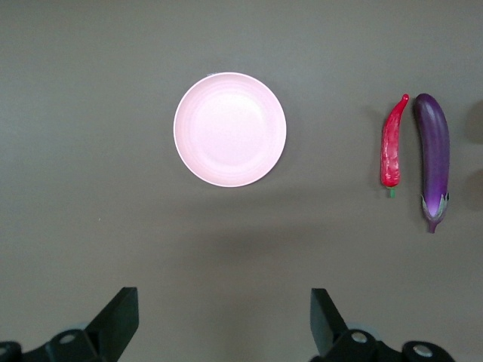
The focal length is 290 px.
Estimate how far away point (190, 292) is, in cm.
59.3
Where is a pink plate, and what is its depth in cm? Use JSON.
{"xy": [230, 127], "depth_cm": 52.6}
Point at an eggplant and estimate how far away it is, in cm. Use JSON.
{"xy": [428, 112], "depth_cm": 48.2}
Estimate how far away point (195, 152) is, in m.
0.531
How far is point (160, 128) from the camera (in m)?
0.537
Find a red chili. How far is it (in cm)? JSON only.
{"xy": [389, 148], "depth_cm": 50.9}
